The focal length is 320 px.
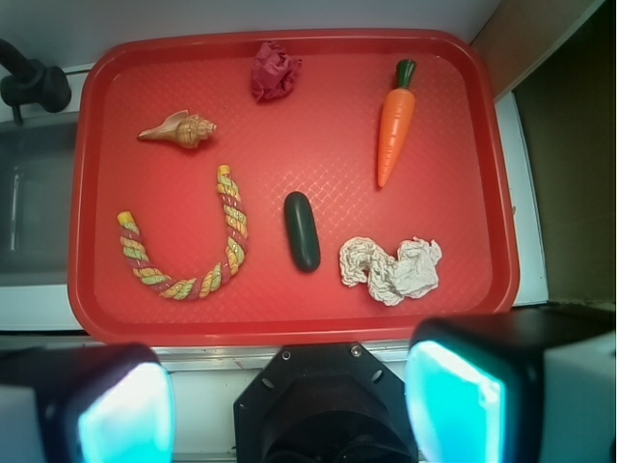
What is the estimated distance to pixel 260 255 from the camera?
29.0 centimetres

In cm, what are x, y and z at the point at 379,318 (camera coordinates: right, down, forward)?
(7.7, 7.3, 28.2)

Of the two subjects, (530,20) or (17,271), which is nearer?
(530,20)

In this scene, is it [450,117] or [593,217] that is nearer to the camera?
[593,217]

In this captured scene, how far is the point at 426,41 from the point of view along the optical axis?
1.032 feet

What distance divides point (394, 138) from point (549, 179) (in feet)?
0.536

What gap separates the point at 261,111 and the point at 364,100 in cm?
10.4

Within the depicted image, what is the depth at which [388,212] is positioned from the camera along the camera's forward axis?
0.297 metres

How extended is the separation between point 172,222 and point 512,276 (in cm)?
31.4

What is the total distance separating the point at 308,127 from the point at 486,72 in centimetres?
19.1

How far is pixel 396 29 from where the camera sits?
31.6 centimetres

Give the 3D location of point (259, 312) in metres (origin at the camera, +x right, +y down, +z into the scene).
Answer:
(-0.030, 0.067, 0.283)

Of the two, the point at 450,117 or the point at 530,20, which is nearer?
the point at 530,20

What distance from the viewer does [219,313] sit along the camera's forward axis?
28.2cm

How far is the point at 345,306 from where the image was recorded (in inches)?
11.23

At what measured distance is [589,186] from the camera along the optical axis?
0.251m

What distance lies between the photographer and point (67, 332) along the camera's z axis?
29.0cm

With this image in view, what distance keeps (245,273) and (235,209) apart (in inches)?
2.28

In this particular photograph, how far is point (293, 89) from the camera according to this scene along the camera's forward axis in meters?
0.317

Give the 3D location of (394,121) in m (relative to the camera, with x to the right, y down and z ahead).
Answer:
(0.094, -0.106, 0.290)

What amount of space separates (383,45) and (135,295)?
347 millimetres
